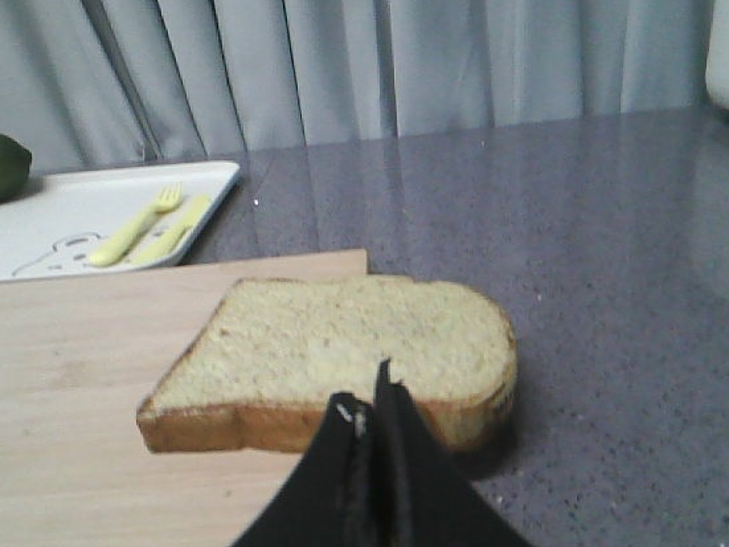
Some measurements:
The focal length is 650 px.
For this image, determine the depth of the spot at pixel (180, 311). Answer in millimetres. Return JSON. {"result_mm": 359}
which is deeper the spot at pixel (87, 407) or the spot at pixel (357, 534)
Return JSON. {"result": "spot at pixel (87, 407)"}
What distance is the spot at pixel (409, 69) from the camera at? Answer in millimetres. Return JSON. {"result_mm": 717}
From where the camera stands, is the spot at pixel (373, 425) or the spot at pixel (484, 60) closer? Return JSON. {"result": "spot at pixel (373, 425)"}
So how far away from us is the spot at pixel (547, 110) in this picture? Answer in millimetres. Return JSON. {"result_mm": 746}
